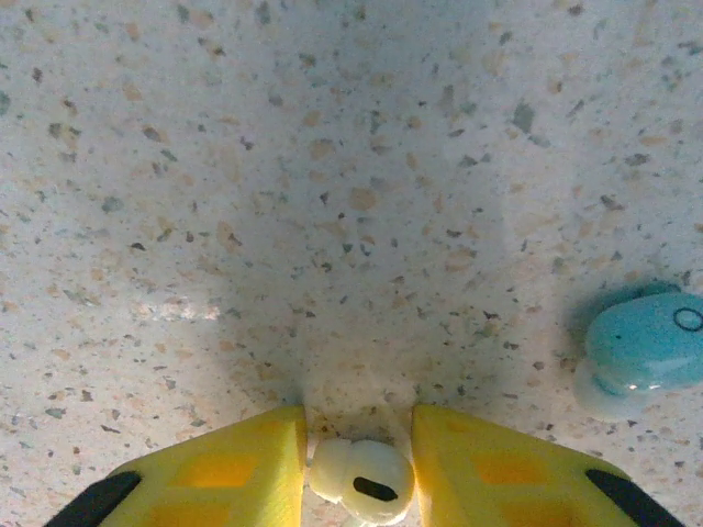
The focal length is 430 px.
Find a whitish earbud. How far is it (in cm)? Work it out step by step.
Pixel: (360, 480)
Edge pixels: (309, 480), (411, 484)
Apparent size = √((411 - 309)² + (484 - 480)²) = 102 px
Actual size ≈ 2.1 cm
Depth = focal length · actual size / apparent size = 430 · 2.1 / 102 = 8.9 cm
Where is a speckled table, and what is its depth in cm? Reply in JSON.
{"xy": [331, 165], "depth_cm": 6.8}
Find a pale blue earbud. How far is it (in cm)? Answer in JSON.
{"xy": [648, 349], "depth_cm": 6.6}
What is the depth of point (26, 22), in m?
0.060
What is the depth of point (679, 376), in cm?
6.6
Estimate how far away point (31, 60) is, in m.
0.062
